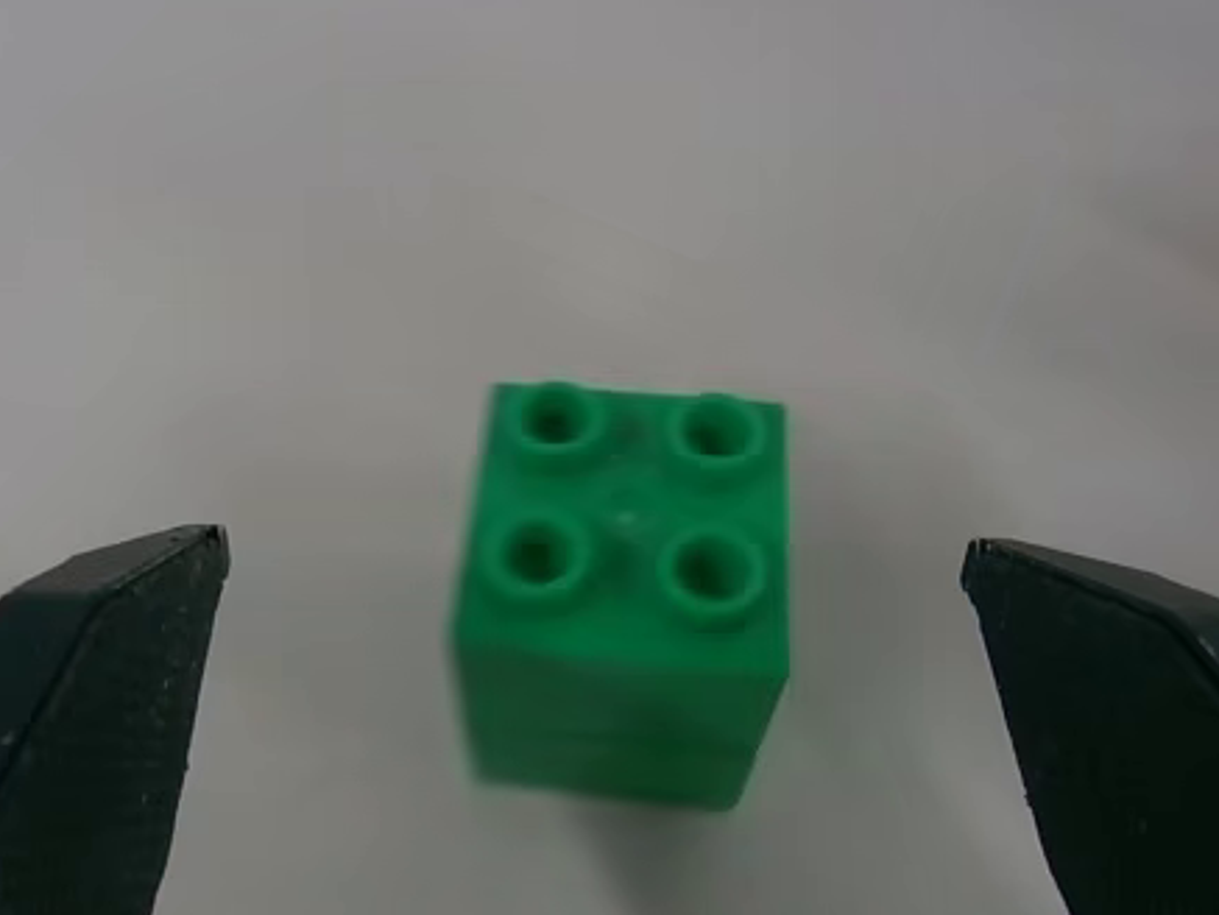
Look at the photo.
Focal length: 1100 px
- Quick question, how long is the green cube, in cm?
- Roughly 4.4 cm.
